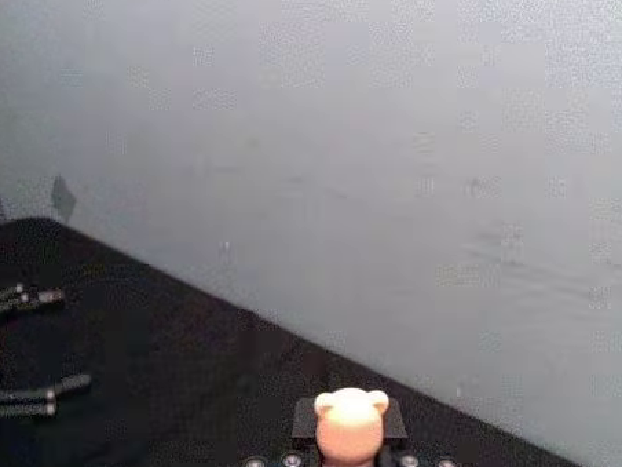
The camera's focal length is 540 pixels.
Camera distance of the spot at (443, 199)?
It's about 43.8cm away.
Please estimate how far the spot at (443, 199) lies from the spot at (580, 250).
approx 10.8cm
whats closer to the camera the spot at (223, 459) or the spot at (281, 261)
It looks like the spot at (223, 459) is nearer.
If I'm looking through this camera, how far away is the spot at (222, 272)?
That's 64.7cm.
